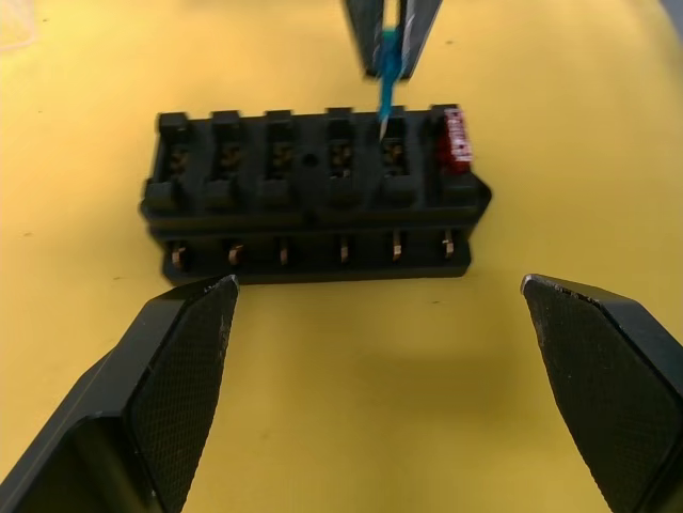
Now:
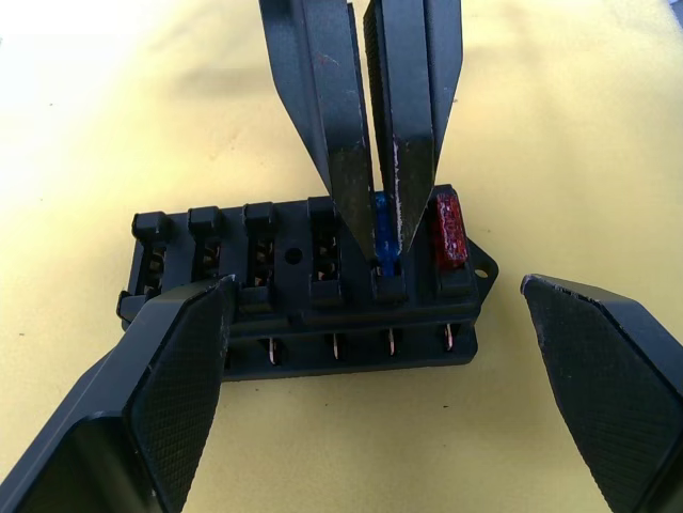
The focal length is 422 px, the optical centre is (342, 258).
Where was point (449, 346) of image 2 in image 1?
[449, 254]
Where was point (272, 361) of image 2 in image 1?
[283, 263]
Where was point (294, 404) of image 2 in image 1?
[301, 308]
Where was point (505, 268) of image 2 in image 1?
[503, 196]
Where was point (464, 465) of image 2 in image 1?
[459, 364]
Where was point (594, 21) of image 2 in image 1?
out of view
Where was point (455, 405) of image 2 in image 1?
[452, 314]
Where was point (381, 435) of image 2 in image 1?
[383, 337]
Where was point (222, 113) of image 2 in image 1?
[232, 38]
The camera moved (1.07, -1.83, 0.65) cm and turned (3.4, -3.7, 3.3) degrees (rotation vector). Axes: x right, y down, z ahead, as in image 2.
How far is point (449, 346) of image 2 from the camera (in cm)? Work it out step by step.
Same point in image 1: (449, 254)
Lens distortion: small
Corrected for the turn = (449, 254) rotated by (-3.4, 3.7, -3.3) degrees = (479, 272)
Disparity in y = 272 - 346 = -74 px
Pixels from centre = 272 - 258 = 14 px
Depth = (focal length × move down - pixels from centre × move ahead) / disparity = (422 × (-1.83) - 14 × 0.65) / (-74) = (-772.26 - 9.1) / (-74) = -781.36 / (-74) = 10.6 cm
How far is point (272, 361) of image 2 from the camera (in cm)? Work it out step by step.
Same point in image 1: (283, 263)
Lens distortion: small
Corrected for the turn = (283, 263) rotated by (-3.4, 3.7, -3.3) degrees = (312, 291)
Disparity in y = 291 - 361 = -70 px
Pixels from centre = 291 - 258 = 33 px
Depth = (focal length × move down - pixels from centre × move ahead) / disparity = (422 × (-1.83) - 33 × 0.65) / (-70) = (-772.26 - 21.45) / (-70) = -793.71 / (-70) = 11.3 cm
